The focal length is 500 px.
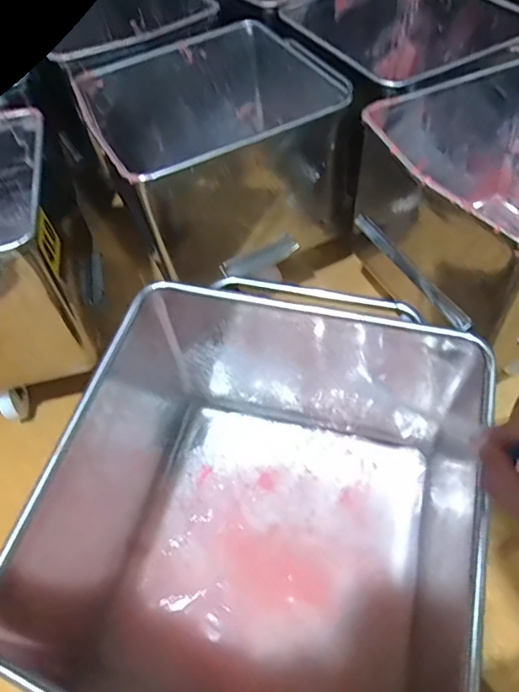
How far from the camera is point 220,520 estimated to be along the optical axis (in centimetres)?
119.5

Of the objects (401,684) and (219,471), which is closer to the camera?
(401,684)

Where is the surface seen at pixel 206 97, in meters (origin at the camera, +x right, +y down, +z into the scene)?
(-0.193, -0.914, 1.849)

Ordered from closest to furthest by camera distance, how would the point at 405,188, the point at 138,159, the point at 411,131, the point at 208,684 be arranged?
the point at 208,684 → the point at 405,188 → the point at 411,131 → the point at 138,159

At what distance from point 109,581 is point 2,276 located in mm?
733

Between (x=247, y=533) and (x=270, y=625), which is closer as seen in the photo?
(x=270, y=625)

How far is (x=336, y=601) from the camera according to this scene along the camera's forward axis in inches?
42.78

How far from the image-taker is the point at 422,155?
1745 millimetres

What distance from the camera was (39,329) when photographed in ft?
4.47

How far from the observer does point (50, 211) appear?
5.866 feet

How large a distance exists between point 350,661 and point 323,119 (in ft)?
4.49

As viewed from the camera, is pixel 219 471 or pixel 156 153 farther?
pixel 156 153

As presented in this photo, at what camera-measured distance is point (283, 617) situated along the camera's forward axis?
106.4cm

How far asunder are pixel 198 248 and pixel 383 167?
0.98 meters

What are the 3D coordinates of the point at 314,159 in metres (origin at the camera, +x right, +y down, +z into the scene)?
(0.175, -0.592, 1.597)

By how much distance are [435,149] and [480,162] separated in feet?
0.62

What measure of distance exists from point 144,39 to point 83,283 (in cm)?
89.4

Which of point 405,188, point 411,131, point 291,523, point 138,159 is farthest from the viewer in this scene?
point 138,159

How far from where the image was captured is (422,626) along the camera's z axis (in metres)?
1.08

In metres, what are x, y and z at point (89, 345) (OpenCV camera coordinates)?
(-0.485, -0.001, 1.440)

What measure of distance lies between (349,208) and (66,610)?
140.0 cm

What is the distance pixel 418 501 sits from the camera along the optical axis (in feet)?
3.96

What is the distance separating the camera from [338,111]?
1400mm
